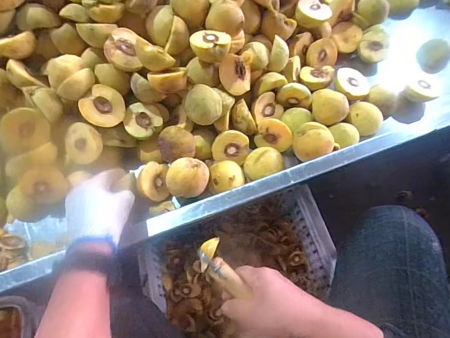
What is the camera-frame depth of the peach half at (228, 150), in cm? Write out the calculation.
Opposite edges: (211, 149), (250, 149)
Physical span across the view ≈ 6.2 cm
Span in pixels = 250 - 211 = 39 px
Focal length ≈ 290 px
Distance = focal length × physical span / span in pixels = 290 × 6.2 / 39 = 46.1 cm
